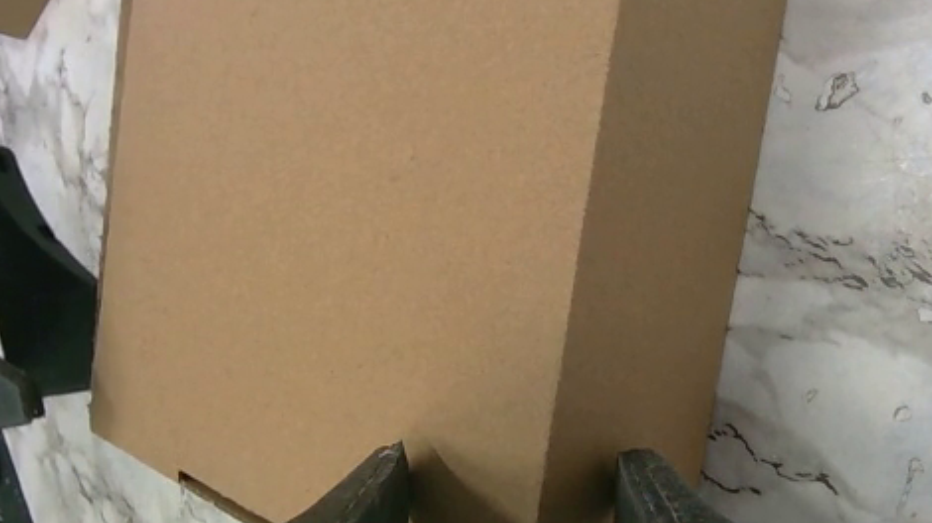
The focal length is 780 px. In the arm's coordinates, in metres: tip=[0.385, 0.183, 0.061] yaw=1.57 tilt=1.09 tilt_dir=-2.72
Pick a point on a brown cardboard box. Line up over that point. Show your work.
Brown cardboard box: pixel (439, 133)
Spot straight below the gripper: (515, 461)
Offset right in the image ≈ -0.007 m
Offset up in the image ≈ 0.061 m
Image right, in the arm's axes = (cos(yaw), sin(yaw)) = (cos(1.57), sin(1.57)) = (0.001, 1.000)
Image up, in the arm's axes = (-sin(yaw), cos(yaw)) = (-1.000, 0.001)
Move = offset right × image right + offset up × image up = -0.007 × (0.001, 1.000) + 0.061 × (-1.000, 0.001) = (-0.061, -0.007) m
Target = tip + move = (0.385, 0.183) + (-0.061, -0.007) = (0.324, 0.176) m
Length of the move = √((-0.061)² + (-0.007)²) = 0.061 m
Lined up already (within 0.02 m)? 0.061 ≥ 0.02, so no
